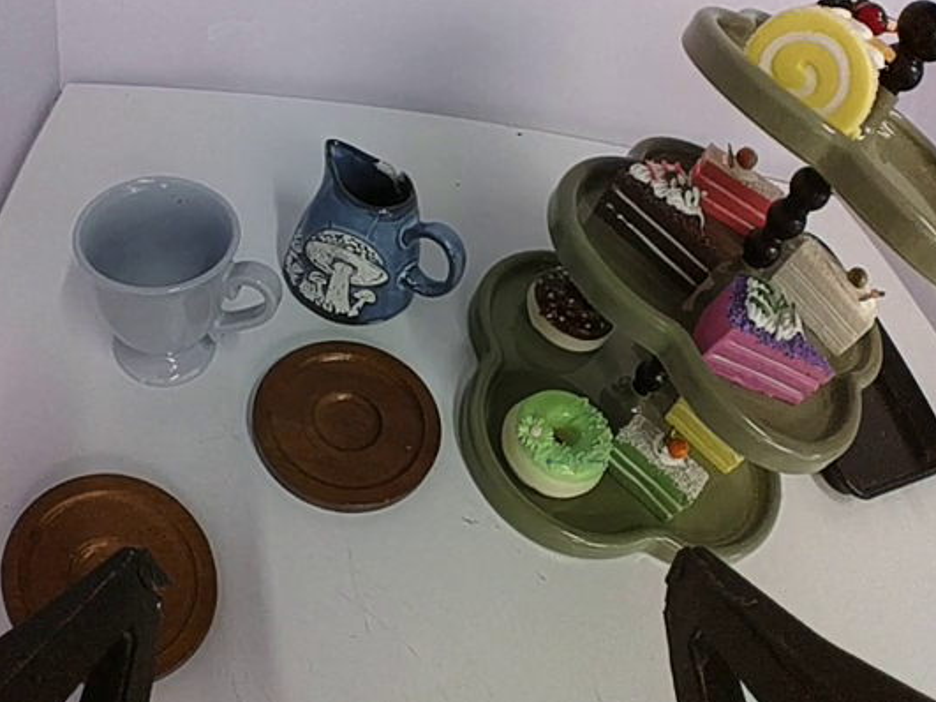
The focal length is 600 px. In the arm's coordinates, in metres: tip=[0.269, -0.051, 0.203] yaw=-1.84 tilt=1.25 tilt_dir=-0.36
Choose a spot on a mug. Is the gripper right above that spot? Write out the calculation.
Mug: at (157, 238)
Going straight down, the gripper lands at: (299, 696)
Offset right in the picture ≈ -0.115 m
Offset up in the picture ≈ 0.215 m
Picture right, in the arm's axes = (cos(yaw), sin(yaw)) = (cos(-1.84), sin(-1.84)) = (-0.266, -0.964)
Picture up, in the arm's axes = (-sin(yaw), cos(yaw)) = (0.964, -0.266)
Move = offset right · picture right + offset up · picture up = -0.115 · (-0.266, -0.964) + 0.215 · (0.964, -0.266) = (0.238, 0.054) m
Goal = tip + move = (0.269, -0.051) + (0.238, 0.054) = (0.507, 0.003) m
Distance to move = √(0.238² + 0.054²) = 0.244 m
Lined up (within 0.02 m)? 0.244 ≥ 0.02, so no
